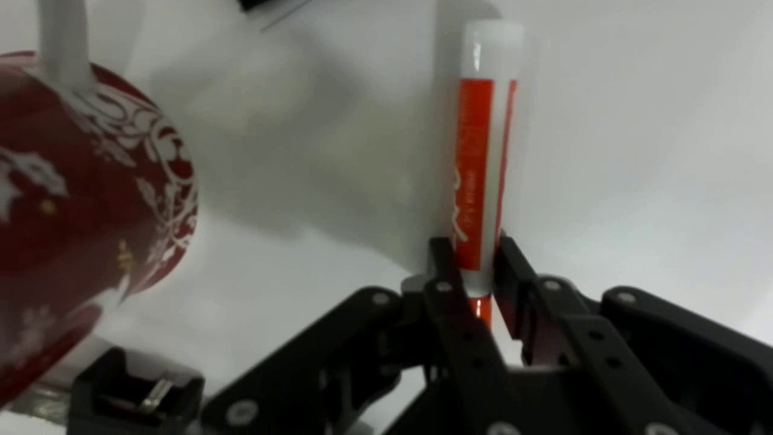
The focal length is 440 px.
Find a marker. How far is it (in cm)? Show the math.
Location: (492, 44)
Edge pixels: (455, 167), (504, 173)
Span in the image = √((504 - 455)² + (173 - 167)²) = 49 px
Actual span ≈ 1.6 cm
Depth = focal length × actual span / span in the image = 440 × 1.6 / 49 = 14.4 cm
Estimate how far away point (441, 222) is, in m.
0.166
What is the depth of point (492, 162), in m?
0.143
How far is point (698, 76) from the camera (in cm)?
15.1
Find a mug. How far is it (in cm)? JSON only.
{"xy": [100, 192], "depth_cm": 11.0}
